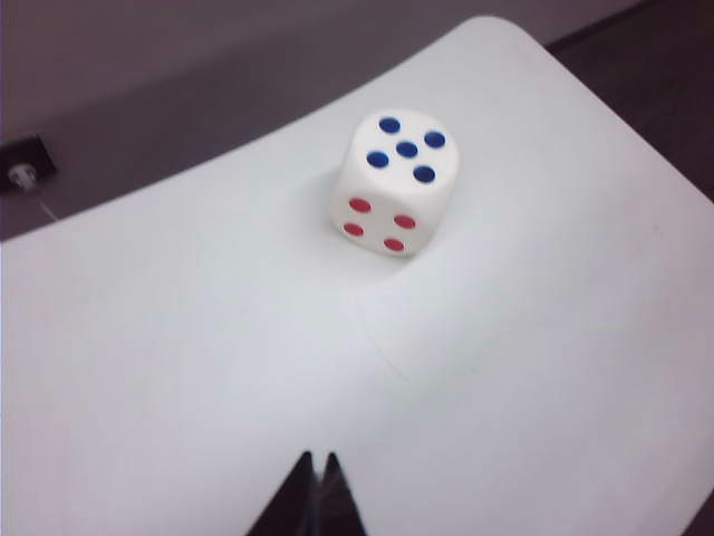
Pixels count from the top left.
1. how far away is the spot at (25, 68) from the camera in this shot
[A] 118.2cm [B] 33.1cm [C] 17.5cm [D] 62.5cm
D
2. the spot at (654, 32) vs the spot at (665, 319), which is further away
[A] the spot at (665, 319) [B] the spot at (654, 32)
B
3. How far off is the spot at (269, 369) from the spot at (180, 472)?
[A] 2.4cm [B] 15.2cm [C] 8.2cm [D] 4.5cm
C
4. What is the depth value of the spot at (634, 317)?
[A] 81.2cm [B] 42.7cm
B
